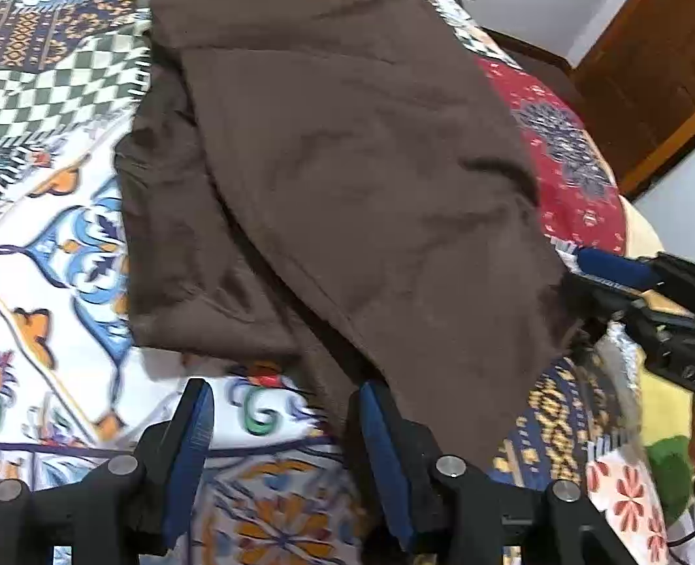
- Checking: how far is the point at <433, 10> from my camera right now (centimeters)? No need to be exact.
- 31 centimeters.
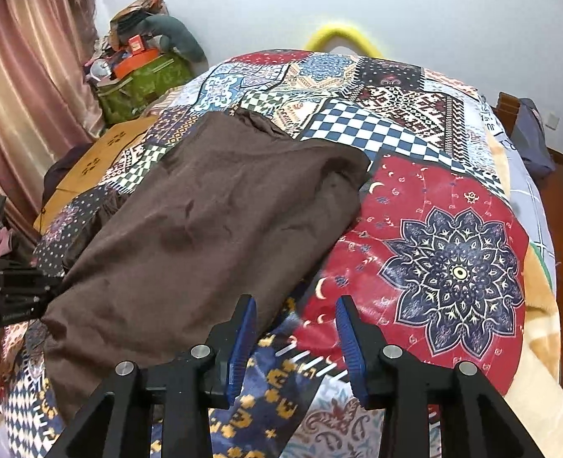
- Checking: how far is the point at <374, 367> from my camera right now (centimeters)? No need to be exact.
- 6 centimeters.
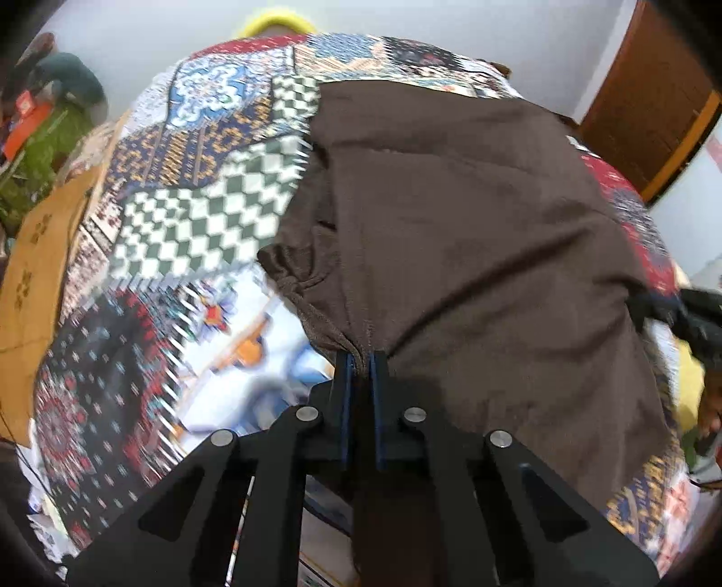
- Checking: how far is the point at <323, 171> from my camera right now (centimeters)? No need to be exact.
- 16 centimeters.
